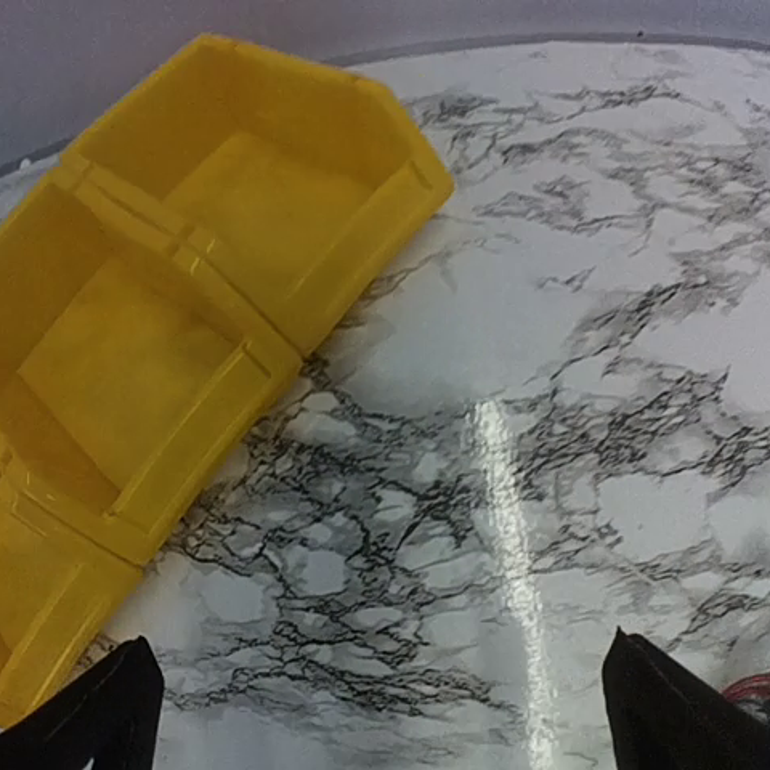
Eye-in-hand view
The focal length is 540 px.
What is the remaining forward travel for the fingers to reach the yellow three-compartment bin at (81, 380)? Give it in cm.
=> 19.8 cm
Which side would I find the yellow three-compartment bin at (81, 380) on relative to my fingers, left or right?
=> Left
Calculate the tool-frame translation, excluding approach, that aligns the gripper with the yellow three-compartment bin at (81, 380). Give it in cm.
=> Left 17.4 cm / down 2.3 cm
